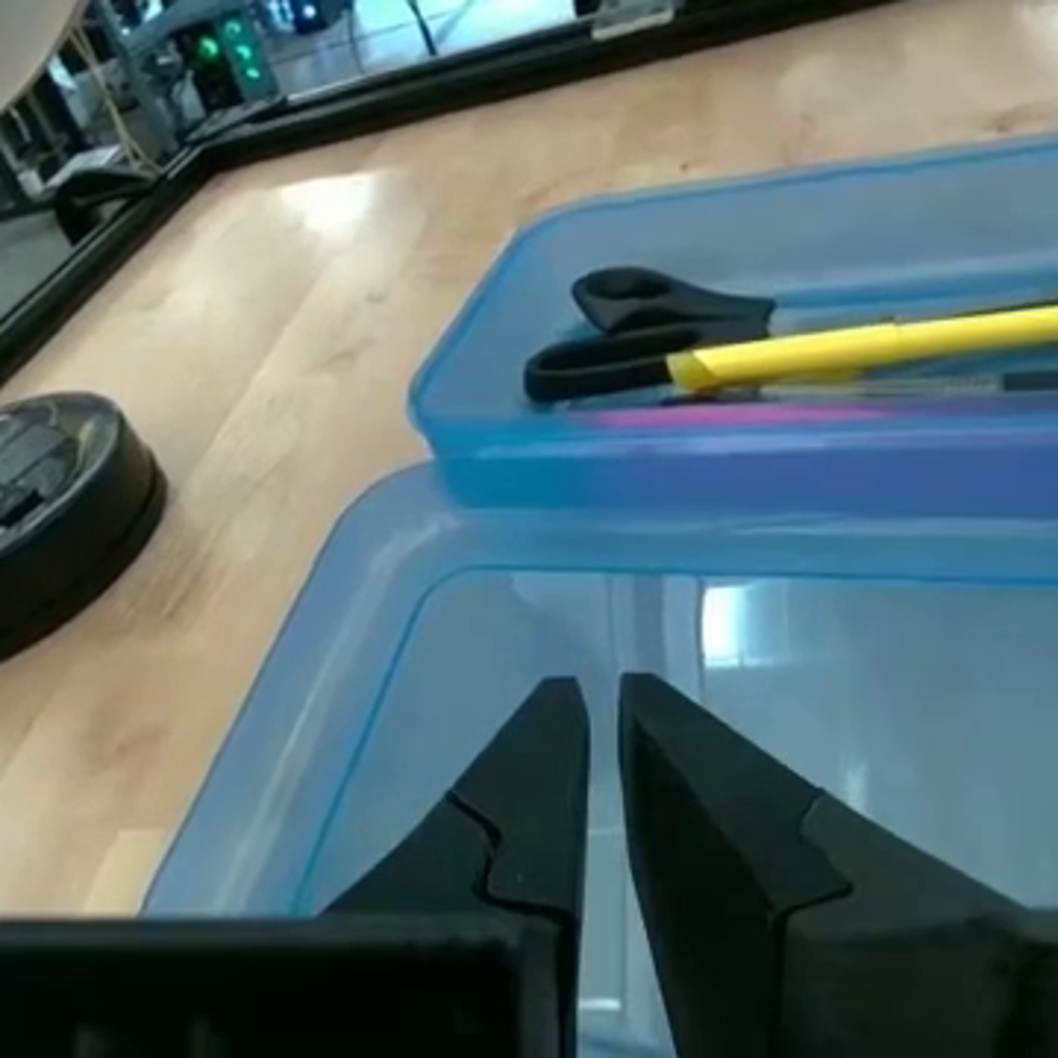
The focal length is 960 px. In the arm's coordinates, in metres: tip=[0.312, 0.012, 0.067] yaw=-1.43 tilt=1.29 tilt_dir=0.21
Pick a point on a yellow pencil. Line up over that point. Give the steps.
Yellow pencil: at (936, 330)
Spot straight below the gripper: (686, 1048)
Error right in the picture ≈ 0.103 m
Error up in the picture ≈ 0.180 m
Picture right, in the arm's axes = (cos(yaw), sin(yaw)) = (cos(-1.43), sin(-1.43)) = (0.140, -0.990)
Picture up, in the arm's axes = (-sin(yaw), cos(yaw)) = (0.990, 0.140)
Move = error right * picture right + error up * picture up = 0.103 * (0.140, -0.990) + 0.180 * (0.990, 0.140) = (0.193, -0.077) m
New position = tip + move = (0.312, 0.012) + (0.193, -0.077) = (0.505, -0.065) m
Distance to move = sqrt(0.193^2 + (-0.077)^2) = 0.208 m
Lined up already (within 0.02 m)? 0.208 >= 0.02, so no
